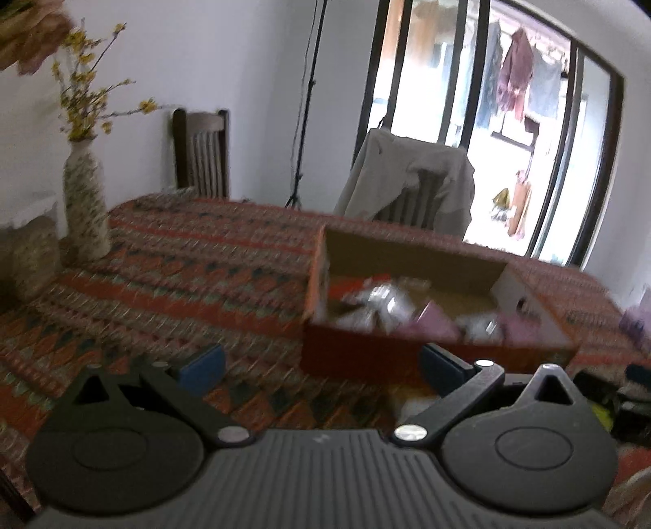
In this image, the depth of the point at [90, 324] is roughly 27.4 cm.
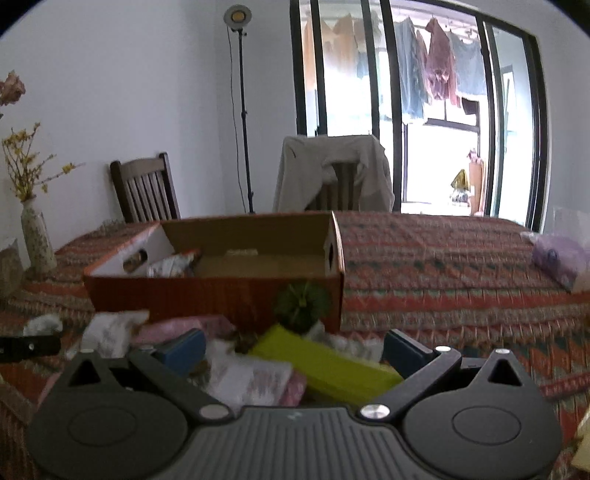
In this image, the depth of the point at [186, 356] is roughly 10.5 cm.
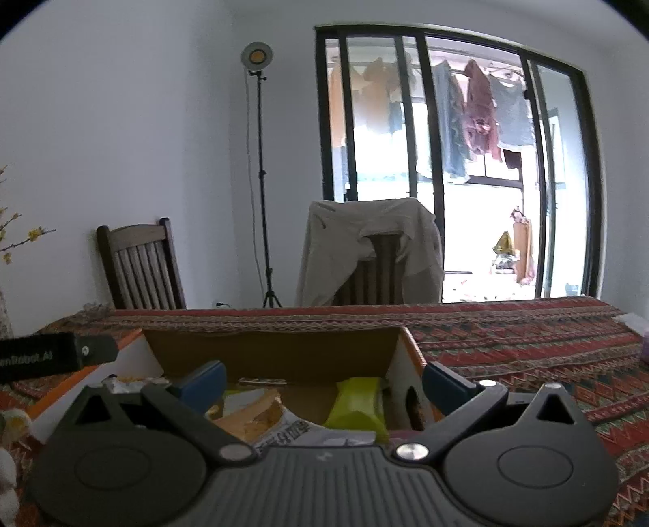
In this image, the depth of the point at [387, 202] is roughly 108.8 cm.
